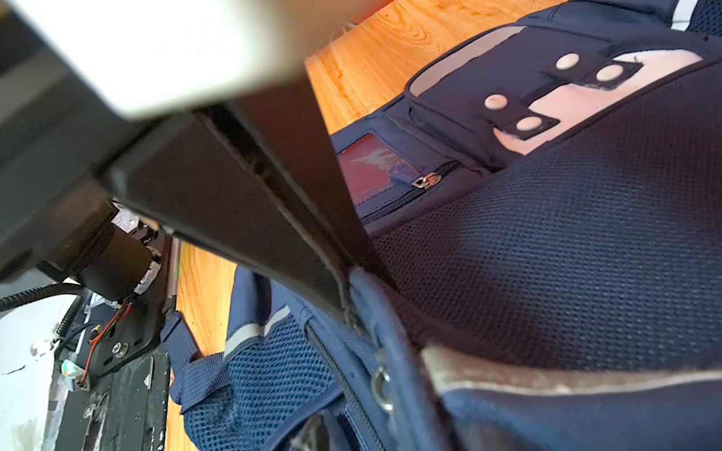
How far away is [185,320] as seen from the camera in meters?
0.38

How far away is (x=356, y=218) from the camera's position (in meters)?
0.10

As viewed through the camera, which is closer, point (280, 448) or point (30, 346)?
point (280, 448)

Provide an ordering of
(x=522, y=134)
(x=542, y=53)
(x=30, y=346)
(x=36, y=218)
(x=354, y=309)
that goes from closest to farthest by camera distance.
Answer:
(x=36, y=218), (x=354, y=309), (x=522, y=134), (x=542, y=53), (x=30, y=346)

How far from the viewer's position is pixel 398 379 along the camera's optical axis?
0.246 ft

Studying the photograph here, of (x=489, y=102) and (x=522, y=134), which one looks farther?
(x=489, y=102)

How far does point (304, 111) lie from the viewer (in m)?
0.09

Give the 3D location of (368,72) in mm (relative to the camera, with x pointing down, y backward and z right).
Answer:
(-193, -503, 11)

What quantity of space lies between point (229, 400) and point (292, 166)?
0.16 metres

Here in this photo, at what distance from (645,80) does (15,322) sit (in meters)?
0.71

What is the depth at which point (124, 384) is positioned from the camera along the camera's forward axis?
361 mm

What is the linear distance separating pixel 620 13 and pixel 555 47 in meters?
0.05

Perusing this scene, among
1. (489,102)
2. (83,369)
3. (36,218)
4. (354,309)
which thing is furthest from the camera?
(83,369)

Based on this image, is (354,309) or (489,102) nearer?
(354,309)

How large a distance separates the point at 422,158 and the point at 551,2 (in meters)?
0.30

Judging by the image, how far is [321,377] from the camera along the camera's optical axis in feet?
0.57

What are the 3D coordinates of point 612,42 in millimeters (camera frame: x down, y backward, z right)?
(-116, -247, 171)

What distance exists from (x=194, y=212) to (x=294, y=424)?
13.2 centimetres

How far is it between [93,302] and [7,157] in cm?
44.9

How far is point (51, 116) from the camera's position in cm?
6.7

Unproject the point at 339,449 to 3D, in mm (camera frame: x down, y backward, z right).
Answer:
(87, -162, -8)

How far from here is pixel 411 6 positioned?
56.0 cm

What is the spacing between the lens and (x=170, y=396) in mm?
326
